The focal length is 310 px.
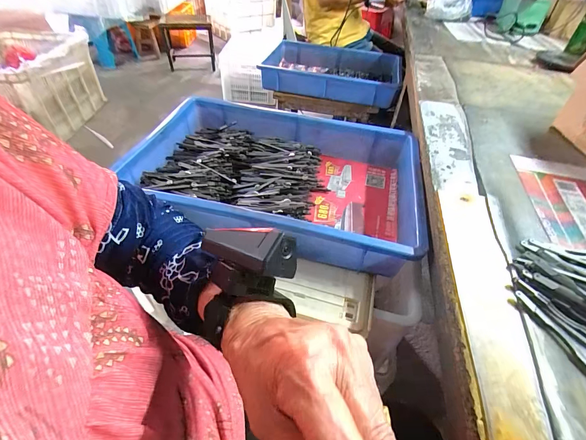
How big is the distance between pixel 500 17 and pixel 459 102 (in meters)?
0.687

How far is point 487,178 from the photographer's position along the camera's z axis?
40.6 cm

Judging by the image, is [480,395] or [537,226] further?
[537,226]

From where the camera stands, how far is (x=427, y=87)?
2.063 ft

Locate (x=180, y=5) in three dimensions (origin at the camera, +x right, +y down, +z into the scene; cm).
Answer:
(-80.2, -152.7, 218.7)

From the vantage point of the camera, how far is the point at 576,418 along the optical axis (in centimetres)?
21.4

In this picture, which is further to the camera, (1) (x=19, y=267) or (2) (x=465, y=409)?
(2) (x=465, y=409)

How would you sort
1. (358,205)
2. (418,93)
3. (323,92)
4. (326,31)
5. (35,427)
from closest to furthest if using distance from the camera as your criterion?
(35,427) → (358,205) → (418,93) → (323,92) → (326,31)

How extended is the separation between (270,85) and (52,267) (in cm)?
92.2

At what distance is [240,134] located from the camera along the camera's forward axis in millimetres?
574

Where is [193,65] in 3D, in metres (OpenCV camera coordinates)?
(-0.707, -1.094, 2.183)

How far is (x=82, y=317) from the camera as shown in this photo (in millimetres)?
176

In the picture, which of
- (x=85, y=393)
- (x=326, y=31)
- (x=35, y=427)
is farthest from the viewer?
(x=326, y=31)

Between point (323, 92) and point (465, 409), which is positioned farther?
point (323, 92)

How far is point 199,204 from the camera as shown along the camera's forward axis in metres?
0.392

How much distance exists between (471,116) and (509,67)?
35.1 centimetres

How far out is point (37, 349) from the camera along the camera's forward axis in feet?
0.488

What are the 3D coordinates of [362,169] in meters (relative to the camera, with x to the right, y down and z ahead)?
(0.134, -0.097, 0.590)

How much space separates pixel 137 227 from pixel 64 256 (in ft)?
0.327

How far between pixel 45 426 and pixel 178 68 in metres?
2.502

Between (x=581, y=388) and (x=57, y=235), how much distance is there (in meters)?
0.375

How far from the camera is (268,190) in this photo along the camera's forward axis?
0.475 metres

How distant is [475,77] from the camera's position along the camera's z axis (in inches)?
26.88
